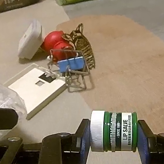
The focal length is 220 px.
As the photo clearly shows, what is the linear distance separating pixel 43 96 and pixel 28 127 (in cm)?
5.8

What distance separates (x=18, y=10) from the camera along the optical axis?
2.094 ft

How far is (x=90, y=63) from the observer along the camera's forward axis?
1.204 feet

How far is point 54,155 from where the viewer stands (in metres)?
0.081

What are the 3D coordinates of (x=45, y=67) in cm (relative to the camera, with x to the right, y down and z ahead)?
(-6.2, -2.5, 37.9)

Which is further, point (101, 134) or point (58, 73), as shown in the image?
point (58, 73)

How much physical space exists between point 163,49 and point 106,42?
0.107m

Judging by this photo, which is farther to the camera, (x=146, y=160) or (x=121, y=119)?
(x=121, y=119)

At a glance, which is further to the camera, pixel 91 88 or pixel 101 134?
pixel 91 88

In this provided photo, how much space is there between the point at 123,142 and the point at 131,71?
0.760 ft

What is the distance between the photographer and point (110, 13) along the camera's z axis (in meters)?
0.526

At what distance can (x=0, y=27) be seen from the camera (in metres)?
0.551

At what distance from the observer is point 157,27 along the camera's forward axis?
17.58 inches

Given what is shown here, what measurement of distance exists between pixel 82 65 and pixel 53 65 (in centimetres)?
6.2

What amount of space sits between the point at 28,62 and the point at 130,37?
0.202 meters

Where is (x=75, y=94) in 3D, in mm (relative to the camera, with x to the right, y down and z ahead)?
(-9, 17, 318)

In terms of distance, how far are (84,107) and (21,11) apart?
445mm

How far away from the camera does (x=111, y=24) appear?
0.481m

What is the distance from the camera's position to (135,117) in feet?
0.421

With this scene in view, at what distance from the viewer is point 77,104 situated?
30.0cm

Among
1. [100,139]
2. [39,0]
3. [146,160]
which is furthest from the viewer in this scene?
[39,0]

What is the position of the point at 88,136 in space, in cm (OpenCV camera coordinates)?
(0.3, 3.0, 12.0)

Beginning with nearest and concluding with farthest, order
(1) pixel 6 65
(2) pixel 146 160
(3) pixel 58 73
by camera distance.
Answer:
(2) pixel 146 160, (3) pixel 58 73, (1) pixel 6 65
